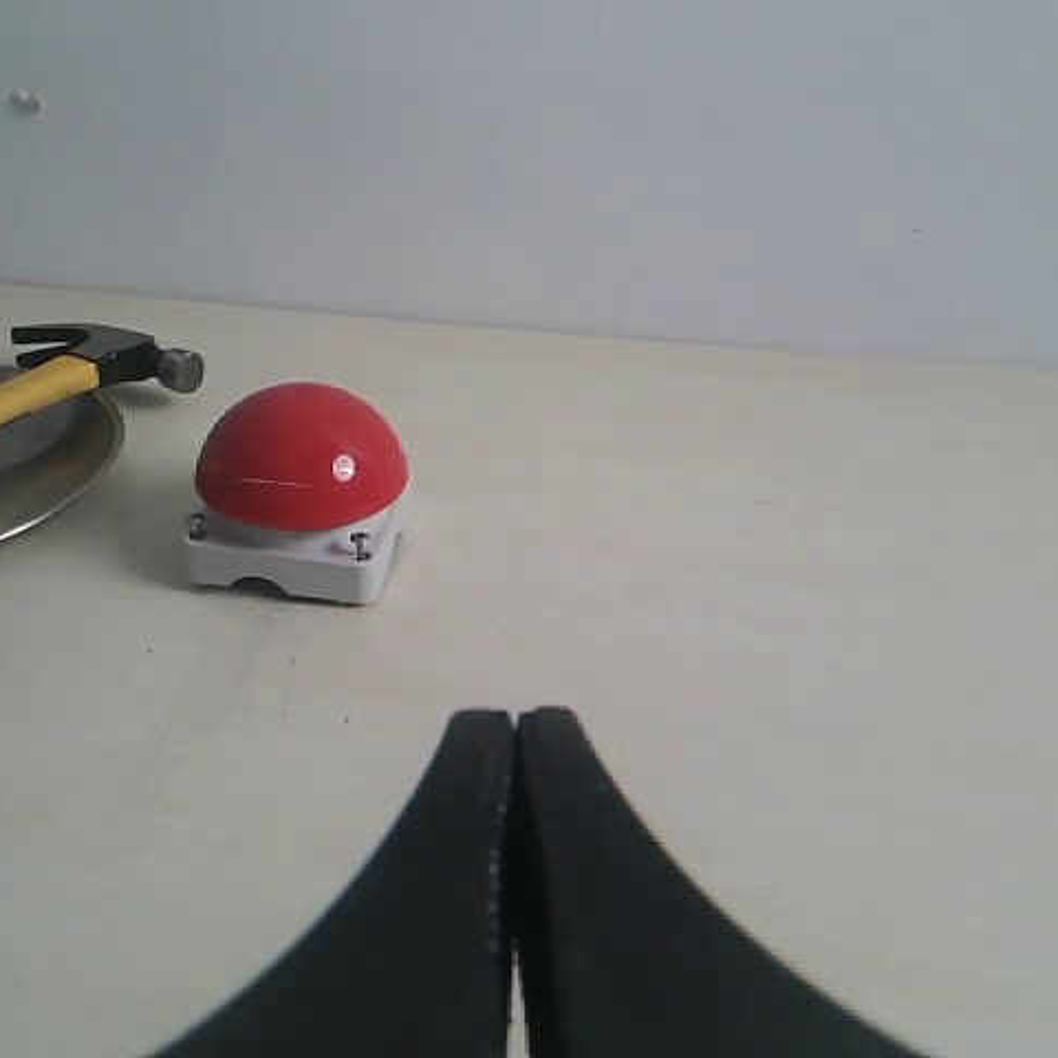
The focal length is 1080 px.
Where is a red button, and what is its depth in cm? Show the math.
Location: (298, 457)
Opposite edges: (201, 456), (404, 456)
Span in the image = 404 - 201 = 203 px
True span ≈ 8.6 cm
Depth = focal length * true span / span in the image = 1080 * 8.6 / 203 = 45.8 cm
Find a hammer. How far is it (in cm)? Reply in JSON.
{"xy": [93, 353], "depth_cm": 58.3}
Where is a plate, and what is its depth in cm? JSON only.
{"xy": [5, 483], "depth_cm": 54.2}
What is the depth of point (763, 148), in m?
0.637
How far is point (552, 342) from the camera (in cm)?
69.9
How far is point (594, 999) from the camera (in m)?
0.066
